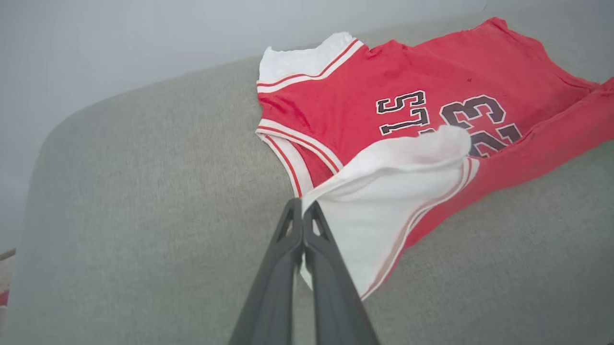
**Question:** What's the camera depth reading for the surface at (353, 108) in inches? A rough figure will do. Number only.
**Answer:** 13

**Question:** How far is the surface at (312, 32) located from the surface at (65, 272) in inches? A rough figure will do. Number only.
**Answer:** 22

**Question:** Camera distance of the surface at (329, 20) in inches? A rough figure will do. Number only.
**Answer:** 19

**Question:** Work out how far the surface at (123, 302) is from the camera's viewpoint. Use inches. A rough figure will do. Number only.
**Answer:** 9

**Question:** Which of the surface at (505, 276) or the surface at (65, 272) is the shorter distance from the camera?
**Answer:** surface at (505, 276)

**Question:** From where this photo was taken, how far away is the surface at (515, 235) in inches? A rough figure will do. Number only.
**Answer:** 9

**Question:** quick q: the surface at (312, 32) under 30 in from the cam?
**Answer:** yes

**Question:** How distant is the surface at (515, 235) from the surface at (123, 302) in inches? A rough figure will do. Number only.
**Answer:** 16

